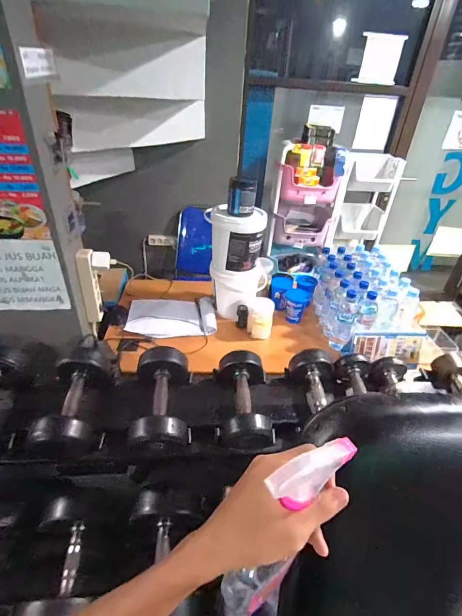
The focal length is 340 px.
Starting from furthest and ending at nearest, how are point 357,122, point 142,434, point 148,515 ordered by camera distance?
point 357,122 → point 148,515 → point 142,434

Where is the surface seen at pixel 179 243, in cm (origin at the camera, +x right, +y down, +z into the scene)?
(-36.4, -46.1, 242.3)

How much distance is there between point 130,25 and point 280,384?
1.397 m

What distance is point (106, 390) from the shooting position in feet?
3.209

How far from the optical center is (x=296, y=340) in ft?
4.237

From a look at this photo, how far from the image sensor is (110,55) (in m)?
1.267

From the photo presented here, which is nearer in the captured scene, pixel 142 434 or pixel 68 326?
pixel 142 434

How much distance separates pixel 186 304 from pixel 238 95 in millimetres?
1430

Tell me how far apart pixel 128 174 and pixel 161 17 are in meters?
0.907

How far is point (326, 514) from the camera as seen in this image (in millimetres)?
273

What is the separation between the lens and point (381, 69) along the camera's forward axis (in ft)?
7.420

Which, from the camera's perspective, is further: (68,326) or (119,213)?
(119,213)

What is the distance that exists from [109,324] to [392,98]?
7.820 ft

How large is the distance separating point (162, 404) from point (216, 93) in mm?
1910

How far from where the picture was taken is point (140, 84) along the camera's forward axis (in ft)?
4.766

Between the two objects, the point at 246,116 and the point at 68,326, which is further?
the point at 246,116

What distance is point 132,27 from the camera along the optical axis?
1.272 meters

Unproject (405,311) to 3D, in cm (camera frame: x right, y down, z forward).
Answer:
(59.9, 1.2, 116.6)

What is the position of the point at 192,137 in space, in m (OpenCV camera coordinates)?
(-0.240, -1.076, 2.147)

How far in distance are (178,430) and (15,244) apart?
66.4 cm

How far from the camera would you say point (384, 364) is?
0.973 meters

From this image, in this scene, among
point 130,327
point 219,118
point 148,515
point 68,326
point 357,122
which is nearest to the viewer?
point 148,515

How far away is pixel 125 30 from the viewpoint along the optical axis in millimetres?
1252
